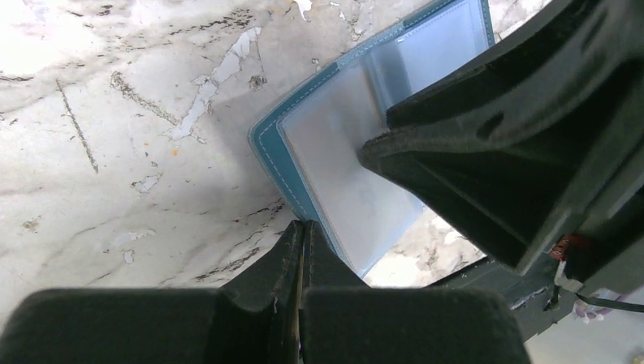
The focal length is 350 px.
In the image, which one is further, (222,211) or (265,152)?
(222,211)

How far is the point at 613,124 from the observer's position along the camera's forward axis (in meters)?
0.066

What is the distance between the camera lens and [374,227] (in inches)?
7.17

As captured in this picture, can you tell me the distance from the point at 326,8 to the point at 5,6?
10.8 centimetres

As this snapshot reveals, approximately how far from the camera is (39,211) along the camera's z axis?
119mm

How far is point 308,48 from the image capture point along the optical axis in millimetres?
151

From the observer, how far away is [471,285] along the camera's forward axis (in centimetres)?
27.2

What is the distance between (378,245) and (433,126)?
0.086m

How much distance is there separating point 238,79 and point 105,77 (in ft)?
0.150

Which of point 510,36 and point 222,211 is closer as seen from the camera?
point 510,36

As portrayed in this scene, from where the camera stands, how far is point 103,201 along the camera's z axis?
12.8cm

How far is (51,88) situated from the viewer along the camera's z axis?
11.1 centimetres

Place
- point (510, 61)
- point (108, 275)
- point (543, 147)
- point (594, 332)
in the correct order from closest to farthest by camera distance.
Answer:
1. point (543, 147)
2. point (510, 61)
3. point (108, 275)
4. point (594, 332)

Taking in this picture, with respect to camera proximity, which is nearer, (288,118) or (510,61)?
(510,61)

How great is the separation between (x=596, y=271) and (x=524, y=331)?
289 millimetres

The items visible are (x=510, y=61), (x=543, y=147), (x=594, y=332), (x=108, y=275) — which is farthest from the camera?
(x=594, y=332)

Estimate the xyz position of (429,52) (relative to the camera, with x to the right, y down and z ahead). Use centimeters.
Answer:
(5.4, -6.5, 17.6)

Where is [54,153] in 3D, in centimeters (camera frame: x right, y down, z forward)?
(-8.9, -1.0, 11.6)

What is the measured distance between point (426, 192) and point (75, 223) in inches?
5.32

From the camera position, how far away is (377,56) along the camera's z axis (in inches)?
6.42

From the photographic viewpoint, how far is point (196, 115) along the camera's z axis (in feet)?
0.445

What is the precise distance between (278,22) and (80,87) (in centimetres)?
7.5

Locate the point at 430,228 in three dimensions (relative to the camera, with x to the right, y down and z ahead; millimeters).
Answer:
(71, 30, 227)
